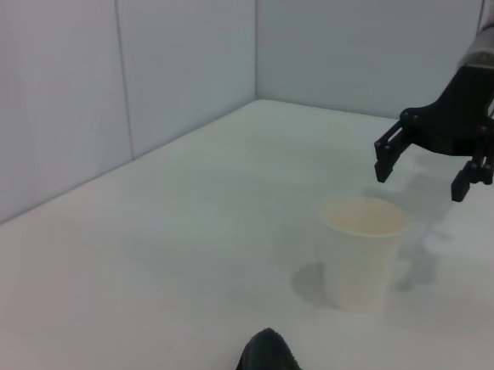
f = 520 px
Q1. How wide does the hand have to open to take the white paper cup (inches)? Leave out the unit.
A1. 2.4

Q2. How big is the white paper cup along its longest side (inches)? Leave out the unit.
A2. 3.8

